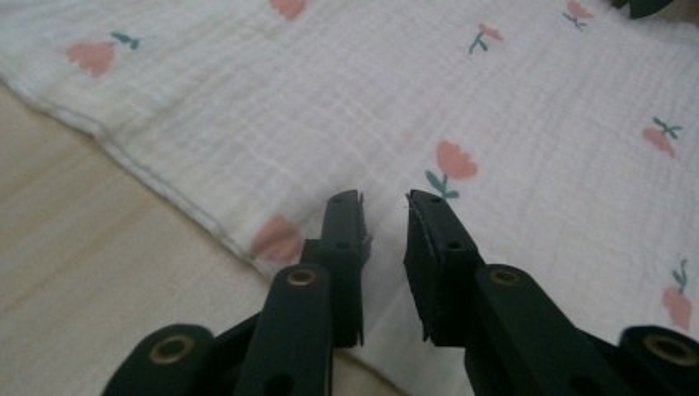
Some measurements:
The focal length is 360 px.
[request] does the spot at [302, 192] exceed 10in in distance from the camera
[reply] nope
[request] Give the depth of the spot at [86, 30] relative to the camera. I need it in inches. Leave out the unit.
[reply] 5.2
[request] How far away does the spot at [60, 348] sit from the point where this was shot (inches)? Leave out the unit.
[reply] 3.4
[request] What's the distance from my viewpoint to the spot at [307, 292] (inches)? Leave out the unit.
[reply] 2.6
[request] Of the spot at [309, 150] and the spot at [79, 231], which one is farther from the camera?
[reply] spot at [309, 150]
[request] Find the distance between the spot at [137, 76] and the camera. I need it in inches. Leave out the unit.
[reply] 5.0
